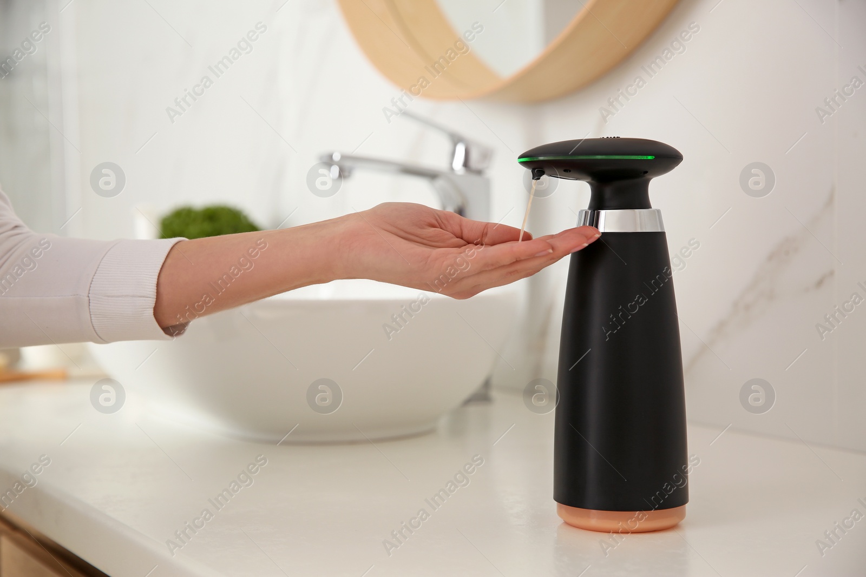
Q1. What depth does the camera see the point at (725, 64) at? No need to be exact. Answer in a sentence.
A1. From the lens, the point at (725, 64) is about 98cm away.

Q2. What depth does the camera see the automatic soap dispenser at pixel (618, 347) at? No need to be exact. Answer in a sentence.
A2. From the lens, the automatic soap dispenser at pixel (618, 347) is about 72cm away.

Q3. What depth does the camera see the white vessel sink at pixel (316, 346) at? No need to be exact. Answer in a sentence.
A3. From the lens, the white vessel sink at pixel (316, 346) is about 94cm away.

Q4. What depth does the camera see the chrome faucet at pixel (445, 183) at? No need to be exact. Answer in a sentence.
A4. From the lens, the chrome faucet at pixel (445, 183) is about 116cm away.

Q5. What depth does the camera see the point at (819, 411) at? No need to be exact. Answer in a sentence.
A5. From the lens, the point at (819, 411) is about 93cm away.

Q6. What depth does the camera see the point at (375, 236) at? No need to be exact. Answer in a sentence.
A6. From the lens, the point at (375, 236) is about 80cm away.

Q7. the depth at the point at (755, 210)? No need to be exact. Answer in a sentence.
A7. The point at (755, 210) lies at roughly 96cm from the camera.

